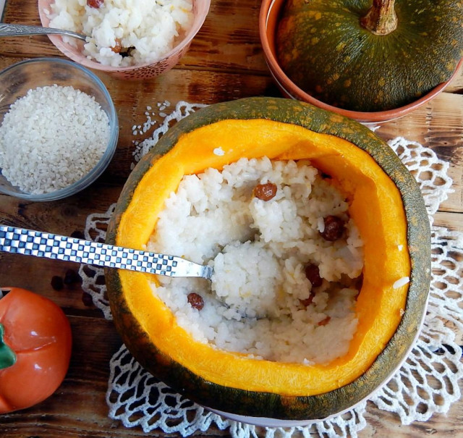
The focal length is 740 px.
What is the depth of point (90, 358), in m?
0.553
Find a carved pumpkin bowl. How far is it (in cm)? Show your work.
Position in the image: (380, 283)
Edges: (267, 425), (284, 100)
Size in the image = sqrt((284 - 267)^2 + (425 - 100)^2) = 325 px
True size ≈ 20.0 cm
Distance = focal length * true size / size in the image = 740 * 20.0 / 325 = 45.5 cm
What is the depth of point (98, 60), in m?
0.551
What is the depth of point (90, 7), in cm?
54.6
